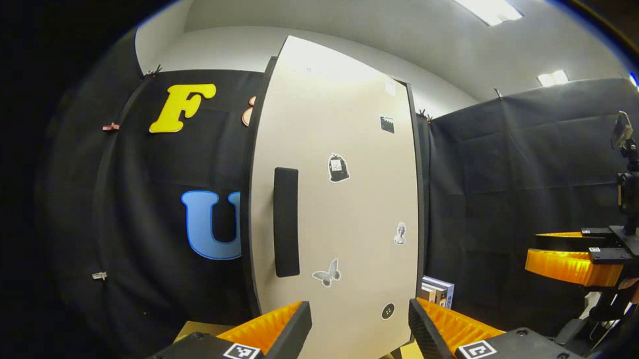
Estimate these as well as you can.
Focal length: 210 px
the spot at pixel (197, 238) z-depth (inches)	28.7
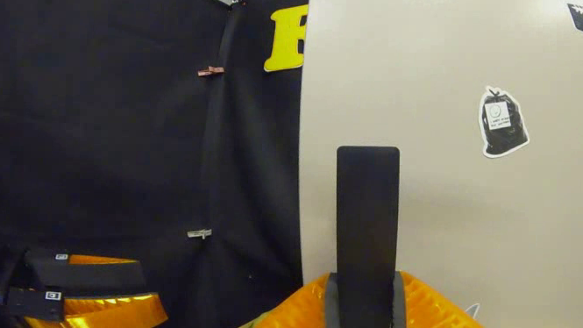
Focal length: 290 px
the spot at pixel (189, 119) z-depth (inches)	38.2
